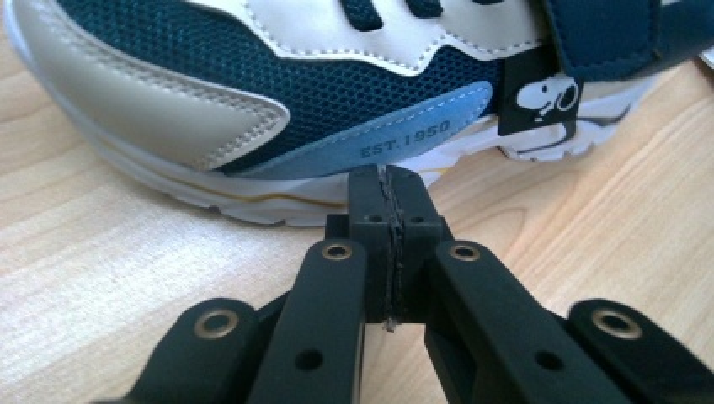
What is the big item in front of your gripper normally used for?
Wearing on a foot
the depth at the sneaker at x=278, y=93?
8.6 cm or so.
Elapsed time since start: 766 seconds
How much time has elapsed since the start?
766 seconds have elapsed since the start.
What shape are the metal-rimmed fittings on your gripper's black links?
They are round, like small rings.
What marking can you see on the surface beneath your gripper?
The surface has a light wood grain pattern.
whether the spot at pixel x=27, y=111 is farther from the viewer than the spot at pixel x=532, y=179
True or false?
false
